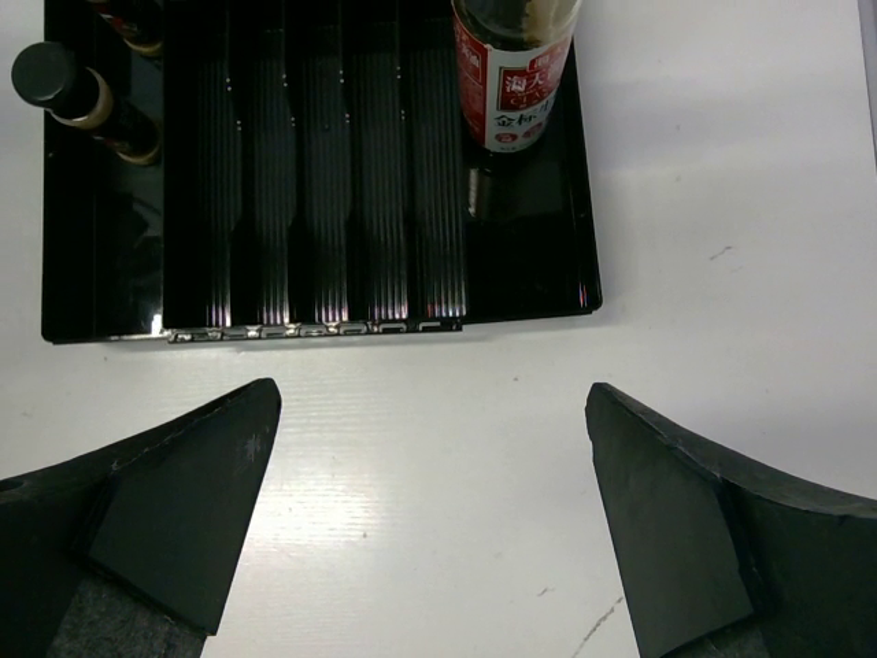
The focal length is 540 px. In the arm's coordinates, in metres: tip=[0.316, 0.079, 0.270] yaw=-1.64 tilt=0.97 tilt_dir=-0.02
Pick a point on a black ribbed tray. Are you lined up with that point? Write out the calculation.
Black ribbed tray: at (344, 206)
Where the gripper would land if it went straight down: (471, 384)
Offset right in the picture ≈ -0.097 m
Offset up in the picture ≈ 0.136 m
Picture right, in the arm's axes = (cos(yaw), sin(yaw)) = (cos(-1.64), sin(-1.64)) = (-0.069, -0.998)
Picture up, in the arm's axes = (-sin(yaw), cos(yaw)) = (0.998, -0.069)
Move = offset right * picture right + offset up * picture up = -0.097 * (-0.069, -0.998) + 0.136 * (0.998, -0.069) = (0.142, 0.087) m
Goal = tip + move = (0.316, 0.079) + (0.142, 0.087) = (0.458, 0.166) m
Length of the move = sqrt(0.142^2 + 0.087^2) = 0.167 m
Lined up (within 0.02 m)? 0.167 >= 0.02, so no
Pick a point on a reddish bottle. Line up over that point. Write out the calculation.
Reddish bottle: at (514, 70)
Where the gripper would land if it went straight down: (471, 384)
Offset right in the picture ≈ 0.029 m
Offset up in the picture ≈ 0.163 m
Picture right, in the arm's axes = (cos(yaw), sin(yaw)) = (cos(-1.64), sin(-1.64)) = (-0.069, -0.998)
Picture up, in the arm's axes = (-sin(yaw), cos(yaw)) = (0.998, -0.069)
Move = offset right * picture right + offset up * picture up = 0.029 * (-0.069, -0.998) + 0.163 * (0.998, -0.069) = (0.161, -0.040) m
Goal = tip + move = (0.316, 0.079) + (0.161, -0.040) = (0.477, 0.039) m
Length of the move = sqrt(0.161^2 + (-0.040)^2) = 0.166 m
Lined up already (within 0.02 m)? 0.166 >= 0.02, so no
